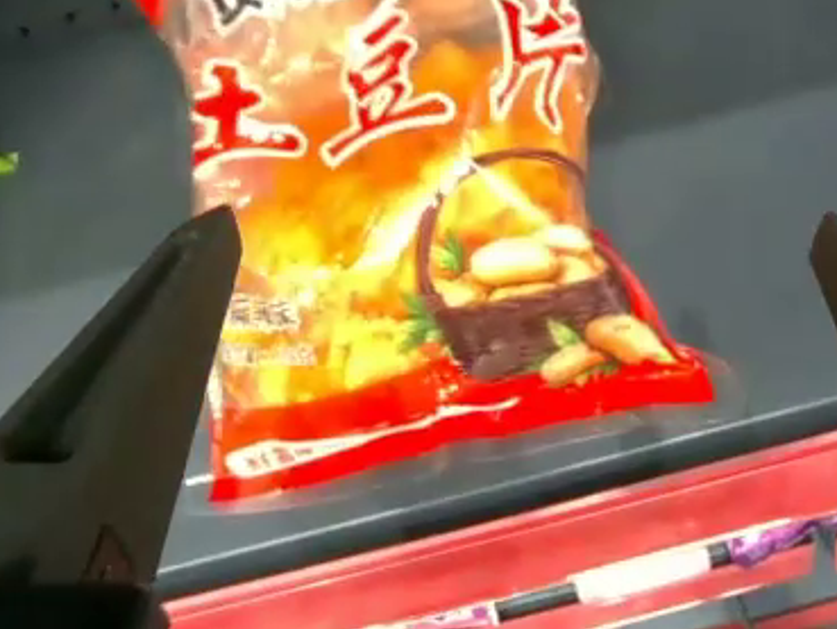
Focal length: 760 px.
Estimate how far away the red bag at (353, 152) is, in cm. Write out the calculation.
Real span: about 14.0 cm
Edge pixels: (195, 186), (593, 102)
Span in the image = sqrt((593 - 195)^2 + (186 - 102)^2) = 407 px
Distance from the camera = focal length * real span / span in the image = 760 * 14.0 / 407 = 26.1 cm
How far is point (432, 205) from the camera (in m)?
0.241
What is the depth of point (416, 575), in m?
0.267
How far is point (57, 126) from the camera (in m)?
0.384
